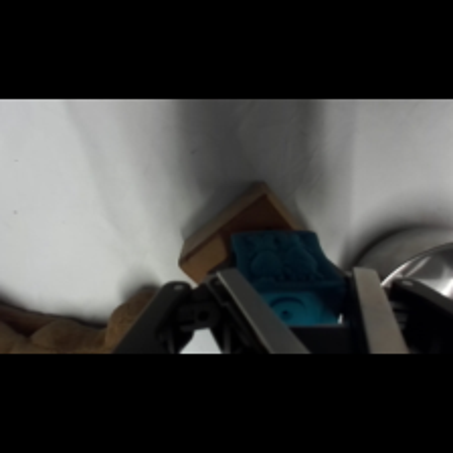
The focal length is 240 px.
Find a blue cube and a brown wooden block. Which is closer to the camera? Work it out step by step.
Blue cube: pixel (276, 255), depth ≈ 13.5 cm
Brown wooden block: pixel (251, 221), depth ≈ 17.0 cm
Comparison: 13.5 < 17.0
Closer to the camera: blue cube
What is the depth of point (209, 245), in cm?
17.7
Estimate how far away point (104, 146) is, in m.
0.184
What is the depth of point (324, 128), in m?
0.182
